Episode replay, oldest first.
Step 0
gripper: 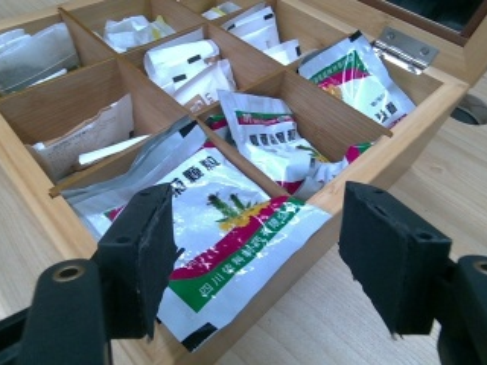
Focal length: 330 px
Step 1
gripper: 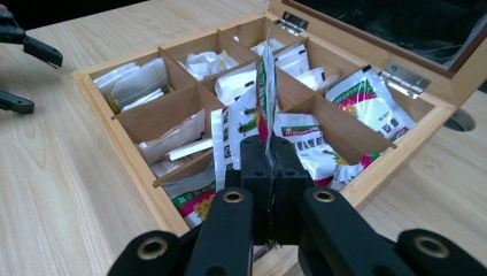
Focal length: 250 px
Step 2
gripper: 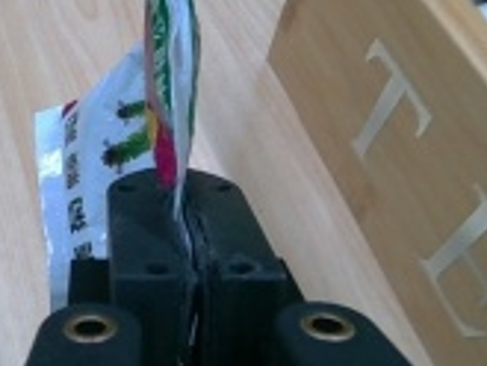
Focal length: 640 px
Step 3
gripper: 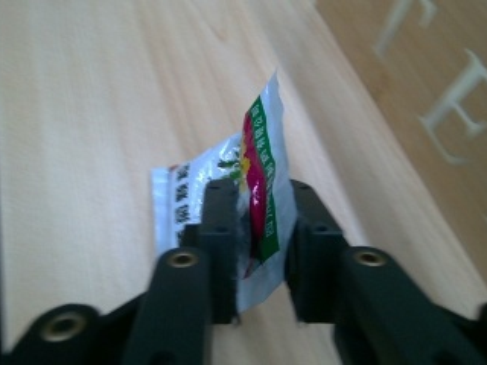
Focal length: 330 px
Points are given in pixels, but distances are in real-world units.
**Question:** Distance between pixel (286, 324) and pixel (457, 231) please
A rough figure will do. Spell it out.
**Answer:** Eighty millimetres.

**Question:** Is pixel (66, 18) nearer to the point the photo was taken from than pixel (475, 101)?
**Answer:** No.

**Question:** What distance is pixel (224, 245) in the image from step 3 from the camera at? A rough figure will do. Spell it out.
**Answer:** Seventy-one millimetres.

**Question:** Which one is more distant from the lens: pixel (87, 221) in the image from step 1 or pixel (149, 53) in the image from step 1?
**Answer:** Pixel (149, 53) in the image from step 1.

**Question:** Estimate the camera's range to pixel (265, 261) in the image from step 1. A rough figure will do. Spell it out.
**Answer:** One hundred eighteen millimetres.

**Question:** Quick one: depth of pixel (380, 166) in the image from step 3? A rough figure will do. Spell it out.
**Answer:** One hundred fifty-four millimetres.

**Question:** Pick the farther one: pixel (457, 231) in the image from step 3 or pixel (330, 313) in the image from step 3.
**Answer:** Pixel (457, 231) in the image from step 3.

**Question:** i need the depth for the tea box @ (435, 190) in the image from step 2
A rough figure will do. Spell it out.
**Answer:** One hundred eighty-four millimetres.

